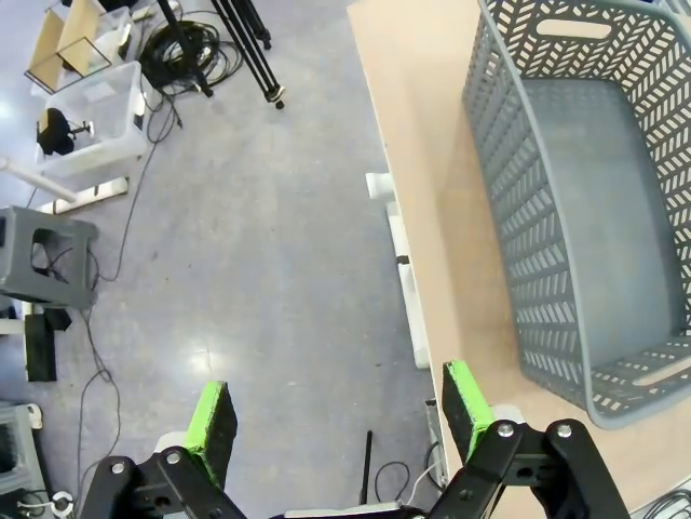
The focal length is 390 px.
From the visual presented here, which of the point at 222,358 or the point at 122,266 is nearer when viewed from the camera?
the point at 222,358

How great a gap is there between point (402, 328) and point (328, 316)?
22.6cm

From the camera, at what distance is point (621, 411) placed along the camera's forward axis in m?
0.18

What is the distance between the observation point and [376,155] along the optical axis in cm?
125.4

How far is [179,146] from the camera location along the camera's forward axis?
1.33m

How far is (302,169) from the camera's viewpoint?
49.90 inches

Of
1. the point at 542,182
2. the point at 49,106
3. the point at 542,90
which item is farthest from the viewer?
the point at 49,106

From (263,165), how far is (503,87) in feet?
3.75

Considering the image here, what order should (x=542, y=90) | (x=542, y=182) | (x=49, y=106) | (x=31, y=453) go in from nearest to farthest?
(x=542, y=182), (x=542, y=90), (x=31, y=453), (x=49, y=106)

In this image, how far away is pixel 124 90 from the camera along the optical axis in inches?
53.57

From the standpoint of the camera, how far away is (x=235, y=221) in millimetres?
1260

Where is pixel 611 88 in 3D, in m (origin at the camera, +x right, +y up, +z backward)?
(0.292, 0.191, -0.325)

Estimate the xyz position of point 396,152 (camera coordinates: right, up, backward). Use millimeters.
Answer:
(47, 97, -334)

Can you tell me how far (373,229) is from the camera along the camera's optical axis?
47.81 inches

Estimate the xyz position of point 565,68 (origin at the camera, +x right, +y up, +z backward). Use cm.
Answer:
(22.0, 19.3, -31.2)

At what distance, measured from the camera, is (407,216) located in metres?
0.33

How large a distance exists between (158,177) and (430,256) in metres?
1.29

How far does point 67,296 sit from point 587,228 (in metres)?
1.46

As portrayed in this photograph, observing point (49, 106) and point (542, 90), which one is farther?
point (49, 106)

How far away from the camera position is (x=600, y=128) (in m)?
0.32

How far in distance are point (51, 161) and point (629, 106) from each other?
178.8 centimetres

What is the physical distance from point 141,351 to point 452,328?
48.96 inches

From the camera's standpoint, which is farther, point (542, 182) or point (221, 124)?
point (221, 124)
